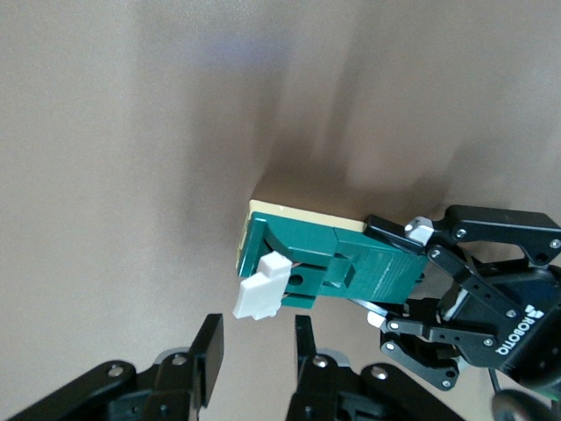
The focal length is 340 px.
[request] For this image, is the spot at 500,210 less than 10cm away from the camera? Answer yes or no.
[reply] No
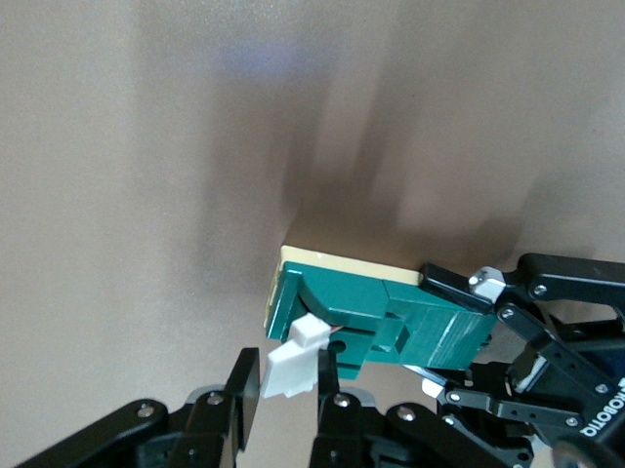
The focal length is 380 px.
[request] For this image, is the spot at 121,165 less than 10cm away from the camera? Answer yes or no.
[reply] No
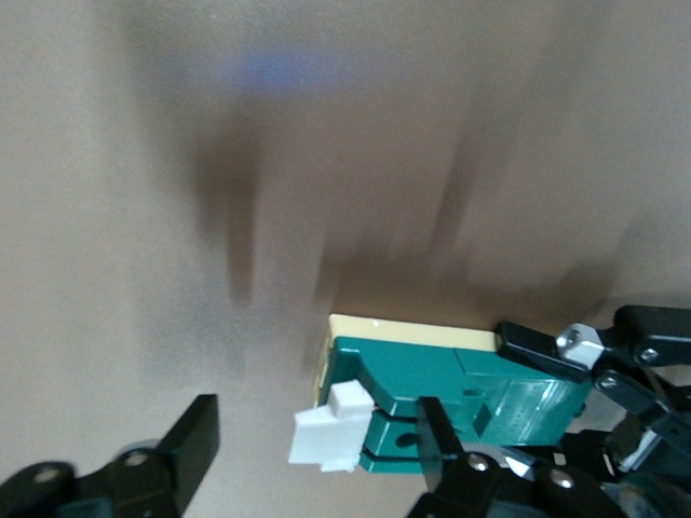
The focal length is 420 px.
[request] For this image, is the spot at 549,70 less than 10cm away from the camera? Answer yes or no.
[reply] No
